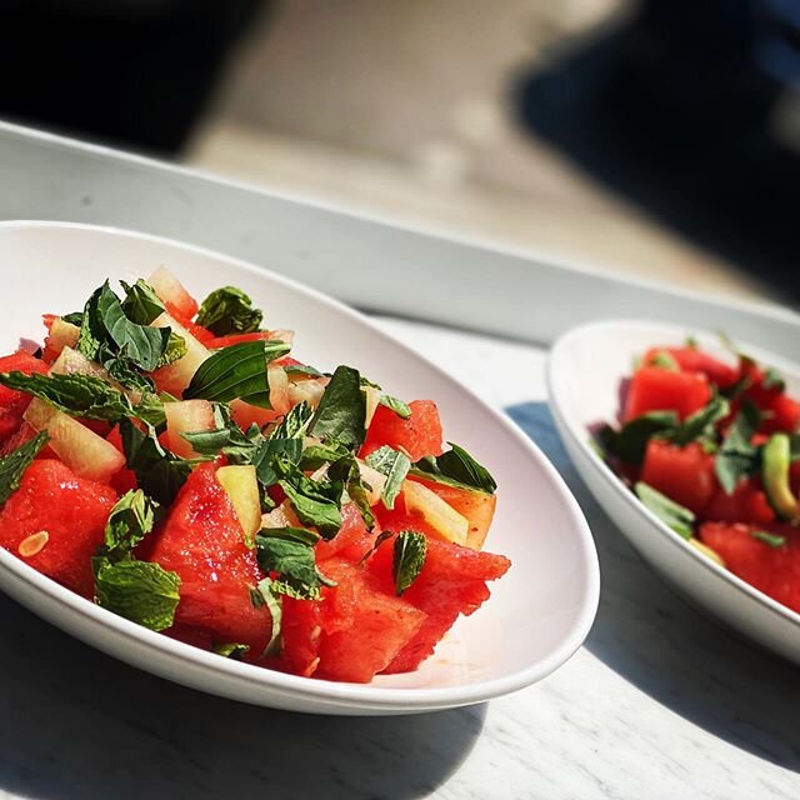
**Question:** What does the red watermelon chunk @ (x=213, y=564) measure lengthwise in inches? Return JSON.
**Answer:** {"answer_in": 2.1}

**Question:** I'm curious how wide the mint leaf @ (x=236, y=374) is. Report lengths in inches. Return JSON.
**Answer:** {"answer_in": 0.8}

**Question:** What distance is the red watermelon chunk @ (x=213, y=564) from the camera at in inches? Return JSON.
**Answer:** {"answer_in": 18.5}

